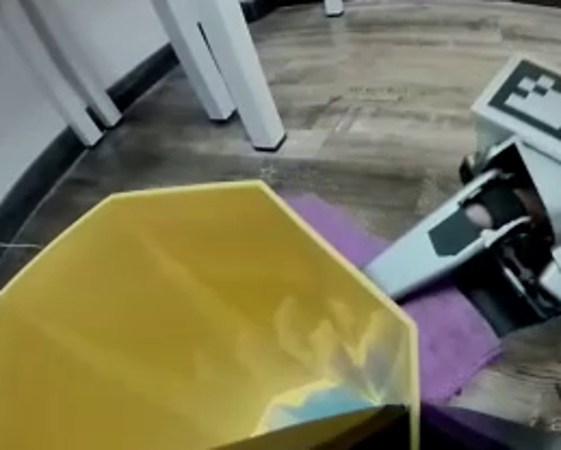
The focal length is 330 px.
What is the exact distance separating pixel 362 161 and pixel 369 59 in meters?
0.448

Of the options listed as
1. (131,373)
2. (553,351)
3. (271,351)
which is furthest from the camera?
(553,351)

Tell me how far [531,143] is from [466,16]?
1155 mm

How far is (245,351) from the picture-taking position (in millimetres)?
225

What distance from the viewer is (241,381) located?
0.227 metres

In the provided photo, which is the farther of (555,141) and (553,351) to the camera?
(553,351)

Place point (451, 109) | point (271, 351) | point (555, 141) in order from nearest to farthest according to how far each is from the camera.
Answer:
point (555, 141), point (271, 351), point (451, 109)

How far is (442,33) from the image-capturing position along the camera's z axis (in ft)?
2.803

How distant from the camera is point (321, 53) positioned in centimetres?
96.8

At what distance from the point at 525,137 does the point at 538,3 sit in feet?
4.557

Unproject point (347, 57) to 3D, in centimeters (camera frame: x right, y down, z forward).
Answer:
(16.7, -48.9, 89.4)

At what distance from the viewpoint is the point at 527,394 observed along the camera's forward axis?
250 millimetres

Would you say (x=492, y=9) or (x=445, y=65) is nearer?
(x=445, y=65)

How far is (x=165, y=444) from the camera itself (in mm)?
186

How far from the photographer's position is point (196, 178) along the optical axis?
0.727 m

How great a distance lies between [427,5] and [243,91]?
972 mm

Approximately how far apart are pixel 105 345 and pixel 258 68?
0.538 metres

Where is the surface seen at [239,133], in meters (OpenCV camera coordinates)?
(-0.100, -0.212, 0.789)

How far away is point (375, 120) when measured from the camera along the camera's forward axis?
64.5 centimetres

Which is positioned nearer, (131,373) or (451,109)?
(131,373)

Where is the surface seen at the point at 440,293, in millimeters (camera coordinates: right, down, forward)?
(90, 40, 169)

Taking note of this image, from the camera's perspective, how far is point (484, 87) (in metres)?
0.611

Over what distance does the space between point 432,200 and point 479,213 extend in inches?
13.43
